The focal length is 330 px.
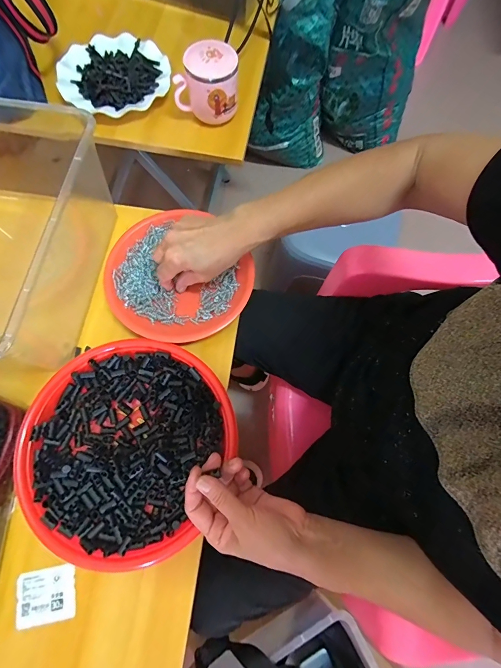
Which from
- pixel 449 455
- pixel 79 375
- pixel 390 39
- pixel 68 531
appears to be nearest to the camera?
pixel 449 455

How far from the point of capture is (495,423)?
0.248 meters

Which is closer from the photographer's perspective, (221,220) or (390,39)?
(221,220)

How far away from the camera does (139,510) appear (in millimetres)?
357

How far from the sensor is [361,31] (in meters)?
0.817

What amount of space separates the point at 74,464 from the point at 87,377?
3.94 inches

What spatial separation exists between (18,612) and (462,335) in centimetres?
51.9

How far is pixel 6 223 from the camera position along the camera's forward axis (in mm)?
494

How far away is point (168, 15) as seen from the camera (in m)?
0.642

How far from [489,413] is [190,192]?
106.5cm

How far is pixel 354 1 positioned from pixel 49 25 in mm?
666

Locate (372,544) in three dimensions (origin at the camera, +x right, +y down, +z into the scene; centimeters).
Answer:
(12.0, 20.7, 32.1)

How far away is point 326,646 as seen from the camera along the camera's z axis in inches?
20.29

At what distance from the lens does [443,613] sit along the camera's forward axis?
30.8 centimetres

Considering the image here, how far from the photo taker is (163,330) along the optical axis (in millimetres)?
421

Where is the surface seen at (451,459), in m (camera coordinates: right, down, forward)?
(0.172, 0.108, 0.280)

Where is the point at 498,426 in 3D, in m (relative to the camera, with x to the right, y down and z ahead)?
(0.187, 0.070, 0.247)

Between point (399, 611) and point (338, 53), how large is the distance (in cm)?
117.9

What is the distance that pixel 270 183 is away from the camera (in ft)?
3.779

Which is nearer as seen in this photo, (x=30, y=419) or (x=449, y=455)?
(x=449, y=455)

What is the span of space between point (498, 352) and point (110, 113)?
24.49 inches

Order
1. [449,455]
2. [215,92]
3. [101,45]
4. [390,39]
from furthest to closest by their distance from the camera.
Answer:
[390,39]
[101,45]
[215,92]
[449,455]

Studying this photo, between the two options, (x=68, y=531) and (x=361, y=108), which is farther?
(x=361, y=108)
